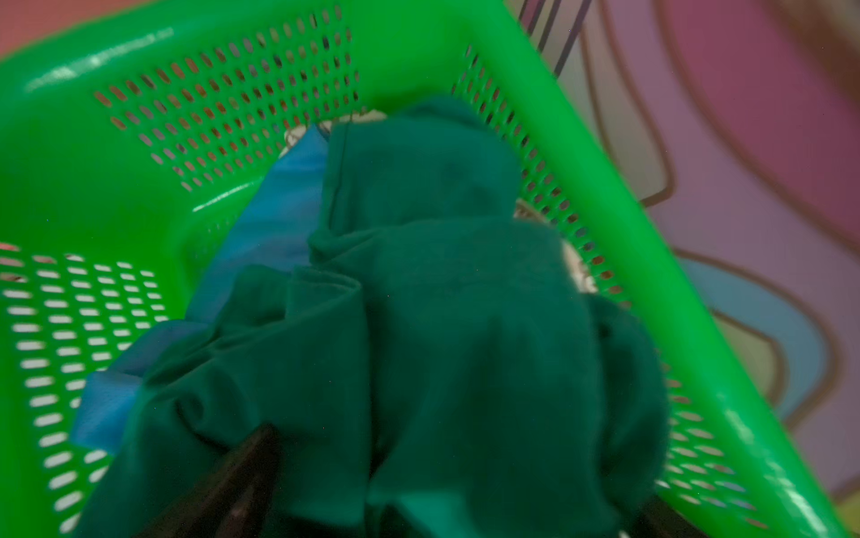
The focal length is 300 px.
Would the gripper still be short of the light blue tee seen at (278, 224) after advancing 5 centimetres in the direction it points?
yes
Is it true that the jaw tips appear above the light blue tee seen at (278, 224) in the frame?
no
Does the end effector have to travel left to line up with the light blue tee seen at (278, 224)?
yes
